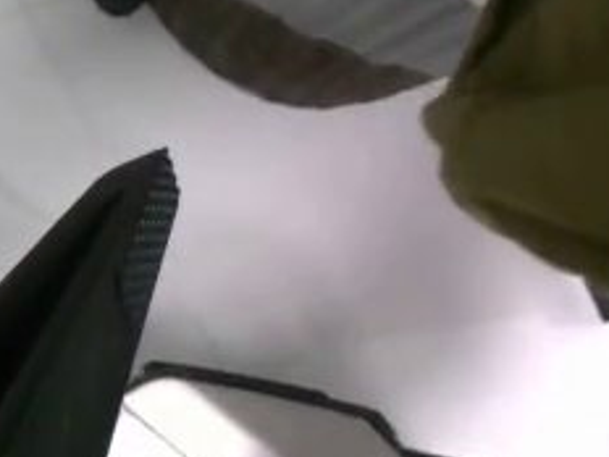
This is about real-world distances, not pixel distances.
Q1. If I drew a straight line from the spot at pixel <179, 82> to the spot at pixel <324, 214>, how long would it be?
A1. 186 mm

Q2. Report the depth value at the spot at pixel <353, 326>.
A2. 842 mm

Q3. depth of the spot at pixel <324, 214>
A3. 848 mm

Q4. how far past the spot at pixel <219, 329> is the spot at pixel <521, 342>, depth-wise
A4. 127 mm

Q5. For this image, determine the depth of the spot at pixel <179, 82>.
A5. 807 mm

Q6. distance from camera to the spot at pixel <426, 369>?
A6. 867 mm

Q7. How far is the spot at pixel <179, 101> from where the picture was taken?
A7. 804 mm

